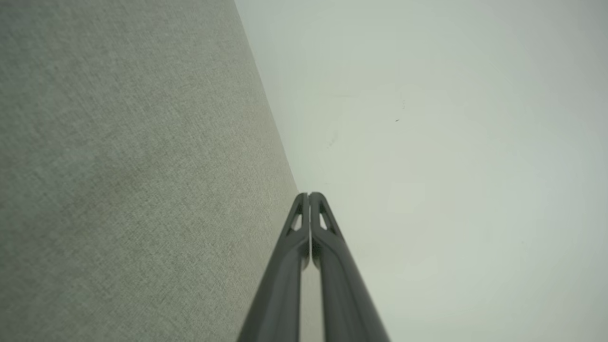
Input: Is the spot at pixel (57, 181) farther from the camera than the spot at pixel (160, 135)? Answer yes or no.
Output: No
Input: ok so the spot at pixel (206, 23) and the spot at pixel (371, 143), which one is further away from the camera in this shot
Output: It's the spot at pixel (371, 143).
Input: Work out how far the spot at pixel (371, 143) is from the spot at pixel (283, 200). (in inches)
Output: 11.5 in
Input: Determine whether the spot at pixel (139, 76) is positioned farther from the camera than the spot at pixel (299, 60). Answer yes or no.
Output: No
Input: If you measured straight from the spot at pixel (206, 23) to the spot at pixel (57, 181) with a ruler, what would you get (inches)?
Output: 7.9 in or so.
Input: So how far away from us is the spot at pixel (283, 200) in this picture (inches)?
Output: The depth is 13.8 in.
